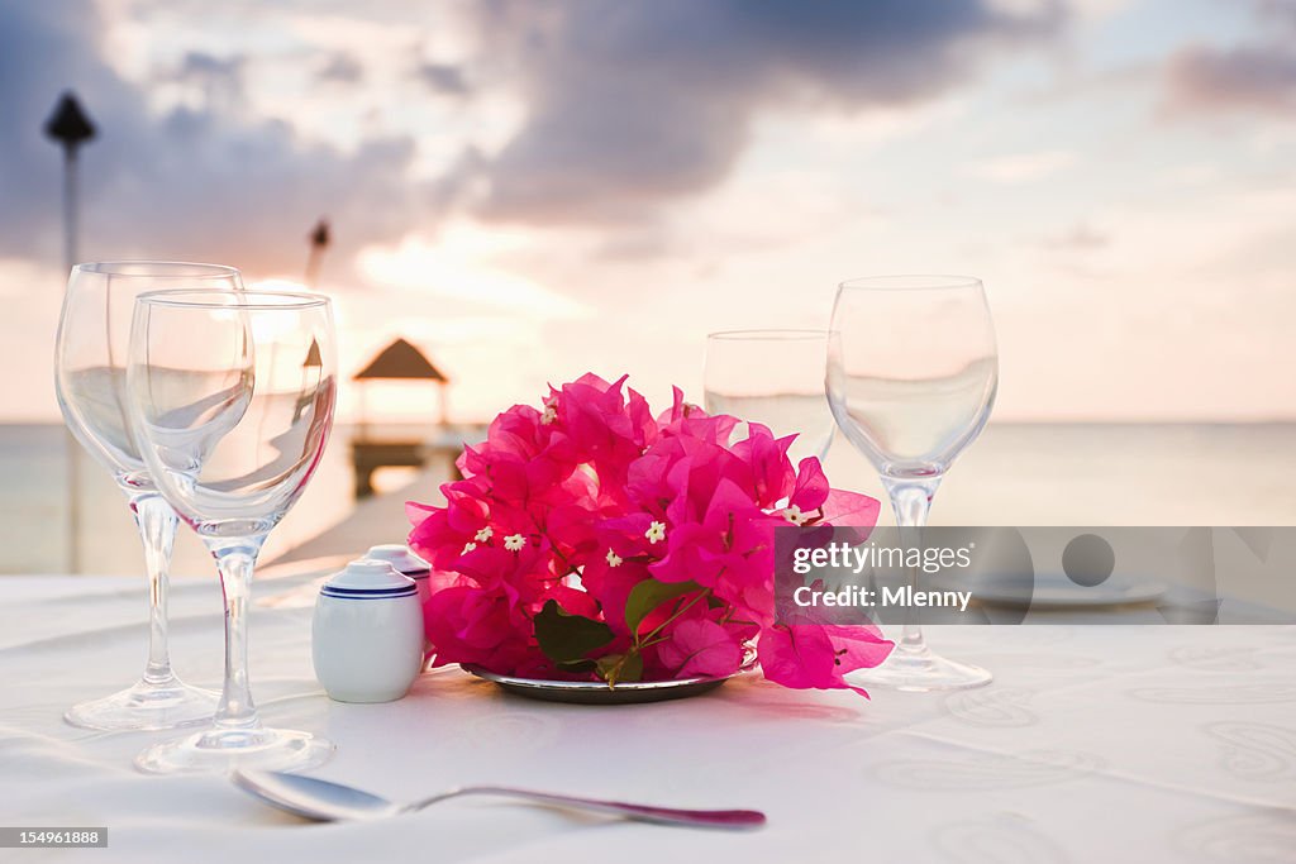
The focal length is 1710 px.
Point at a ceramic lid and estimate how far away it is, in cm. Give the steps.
Position in the image: (368, 581)
Opposite edges: (324, 583), (413, 581)
Size in pixels = √((413 − 324)² + (583 − 581)²) = 89 px
Physical size ≈ 4.2 cm
Distance = focal length × physical size ÷ size in pixels = 1710 × 4.2 ÷ 89 = 80.7 cm
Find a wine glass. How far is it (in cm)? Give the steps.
Position in the image: (230, 469)
Opposite edges: (230, 294), (238, 764)
Size in pixels = √((238 − 230)² + (764 − 294)²) = 470 px
Physical size ≈ 19.4 cm
Distance = focal length × physical size ÷ size in pixels = 1710 × 19.4 ÷ 470 = 70.6 cm
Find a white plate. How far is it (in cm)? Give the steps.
Position in the image: (1065, 591)
Opposite edges: (968, 586), (1163, 591)
Size in pixels = √((1163 − 968)² + (591 − 586)²) = 195 px
Physical size ≈ 11.4 cm
Distance = focal length × physical size ÷ size in pixels = 1710 × 11.4 ÷ 195 = 100.0 cm
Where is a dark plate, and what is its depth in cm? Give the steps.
Position in the image: (600, 690)
Opposite edges: (466, 671), (733, 677)
Size in pixels = √((733 − 466)² + (677 − 671)²) = 267 px
Physical size ≈ 12.3 cm
Distance = focal length × physical size ÷ size in pixels = 1710 × 12.3 ÷ 267 = 78.8 cm
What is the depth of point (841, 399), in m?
0.874
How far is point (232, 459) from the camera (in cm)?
70.2
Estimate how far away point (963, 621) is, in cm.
101.1
